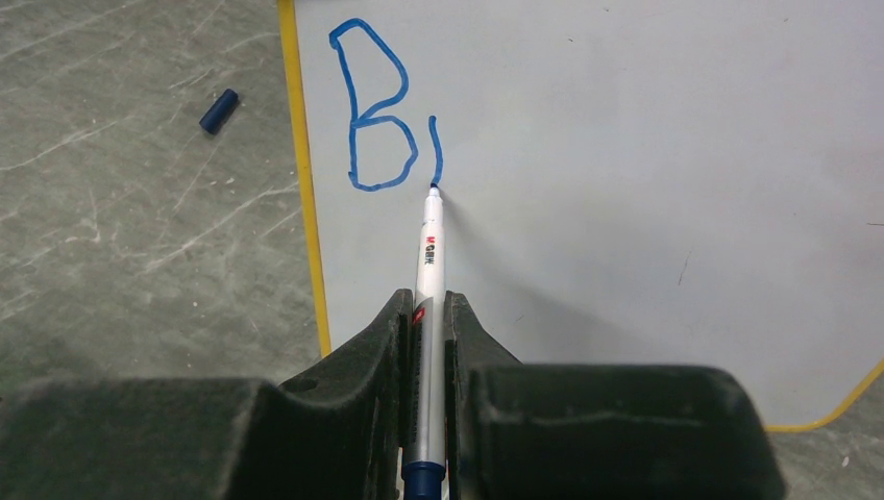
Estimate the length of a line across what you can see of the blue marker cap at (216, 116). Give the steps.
True size ~ 4.2 cm
Edges: (206, 131), (234, 91)
Apparent size = sqrt((234 - 206)**2 + (131 - 91)**2) = 49 px
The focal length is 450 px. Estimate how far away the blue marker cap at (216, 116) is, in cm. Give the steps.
Distance = focal length * true size / apparent size = 450 * 4.2 / 49 = 38.6 cm
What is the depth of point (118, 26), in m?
0.403
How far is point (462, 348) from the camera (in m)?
0.097
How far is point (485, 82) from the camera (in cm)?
18.2
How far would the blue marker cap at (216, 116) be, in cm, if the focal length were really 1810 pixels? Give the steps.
Distance = focal length * true size / apparent size = 1810 * 4.2 / 49 = 155.1 cm
